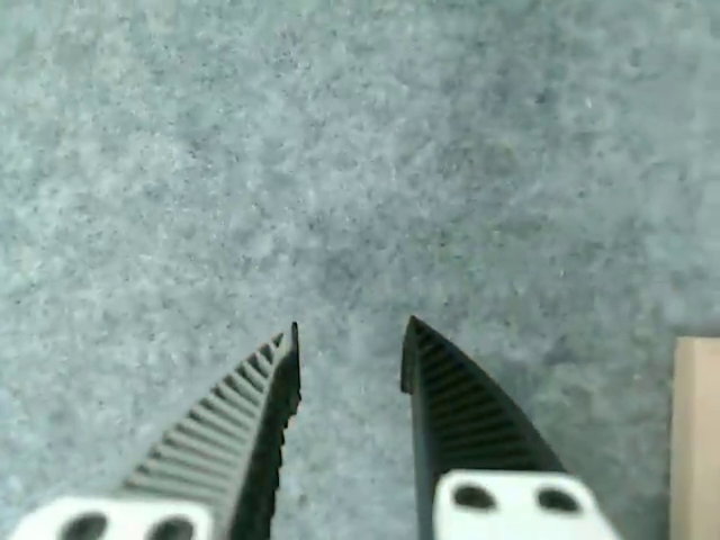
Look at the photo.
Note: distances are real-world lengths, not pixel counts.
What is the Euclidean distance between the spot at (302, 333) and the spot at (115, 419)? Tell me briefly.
It comes to 5.6 centimetres.
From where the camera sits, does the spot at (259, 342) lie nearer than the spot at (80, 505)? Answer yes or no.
No.
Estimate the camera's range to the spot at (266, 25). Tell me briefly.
Depth: 14.1 centimetres.
